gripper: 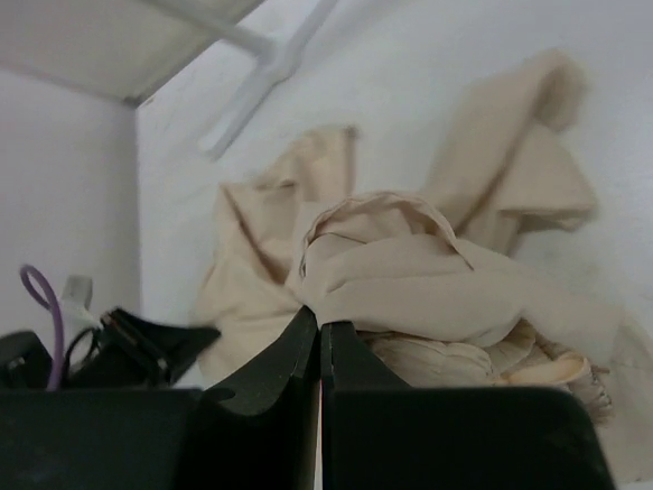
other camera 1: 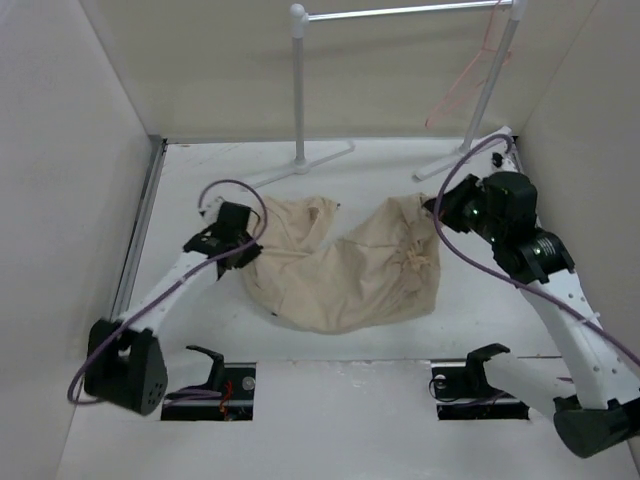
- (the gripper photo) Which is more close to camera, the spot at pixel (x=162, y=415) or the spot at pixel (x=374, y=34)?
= spot at pixel (x=162, y=415)
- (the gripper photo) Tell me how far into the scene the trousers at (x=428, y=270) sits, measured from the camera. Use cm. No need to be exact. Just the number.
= 15
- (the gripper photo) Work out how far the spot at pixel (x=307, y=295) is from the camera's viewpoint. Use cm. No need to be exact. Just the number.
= 14
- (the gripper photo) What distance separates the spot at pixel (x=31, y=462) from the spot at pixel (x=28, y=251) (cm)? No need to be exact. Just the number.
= 88
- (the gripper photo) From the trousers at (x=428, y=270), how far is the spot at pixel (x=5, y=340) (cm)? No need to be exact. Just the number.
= 38
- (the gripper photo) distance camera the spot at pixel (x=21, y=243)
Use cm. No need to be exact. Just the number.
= 76
